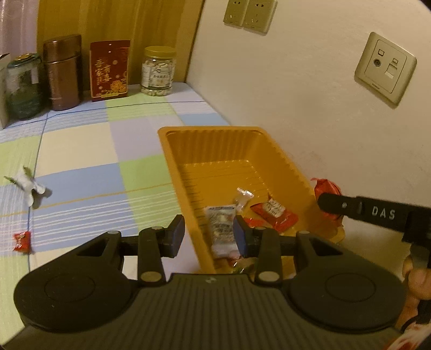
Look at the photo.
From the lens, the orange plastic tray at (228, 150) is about 384 millimeters away.
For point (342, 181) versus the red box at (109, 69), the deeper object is the red box at (109, 69).
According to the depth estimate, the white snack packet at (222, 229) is 250 millimeters from the camera.
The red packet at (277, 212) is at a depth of 284 millimeters.
